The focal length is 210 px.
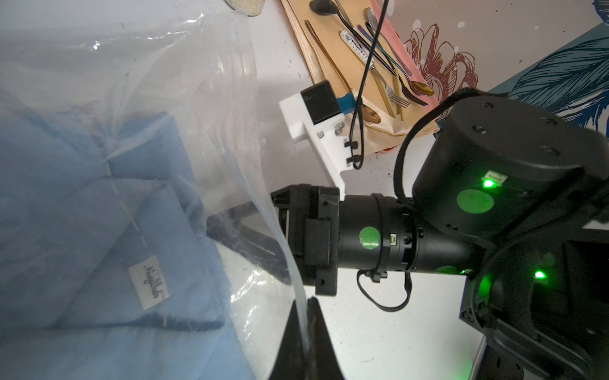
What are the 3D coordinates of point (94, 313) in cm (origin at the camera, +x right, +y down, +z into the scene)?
(-13.3, 7.6, 13.6)

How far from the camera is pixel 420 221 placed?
13.8 cm

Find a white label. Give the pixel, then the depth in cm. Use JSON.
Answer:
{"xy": [148, 282], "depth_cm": 15.3}

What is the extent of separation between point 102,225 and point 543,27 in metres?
0.614

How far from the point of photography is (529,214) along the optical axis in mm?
103

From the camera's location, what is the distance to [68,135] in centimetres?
15.8

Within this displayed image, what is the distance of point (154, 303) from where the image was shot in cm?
15.0

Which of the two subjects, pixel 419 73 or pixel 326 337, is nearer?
pixel 326 337

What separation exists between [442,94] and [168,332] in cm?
59.0

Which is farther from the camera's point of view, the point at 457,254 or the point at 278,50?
the point at 278,50

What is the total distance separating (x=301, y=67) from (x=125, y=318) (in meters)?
0.345

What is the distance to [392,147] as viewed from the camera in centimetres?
36.5

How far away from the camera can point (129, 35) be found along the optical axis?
0.232m

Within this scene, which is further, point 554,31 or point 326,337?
point 554,31

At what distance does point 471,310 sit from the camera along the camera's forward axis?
0.434ft

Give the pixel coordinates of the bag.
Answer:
[158, 76]

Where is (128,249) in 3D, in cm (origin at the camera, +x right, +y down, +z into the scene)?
(-12.6, 4.3, 15.3)

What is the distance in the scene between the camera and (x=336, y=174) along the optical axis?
0.528ft

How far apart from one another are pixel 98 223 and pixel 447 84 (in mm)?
596
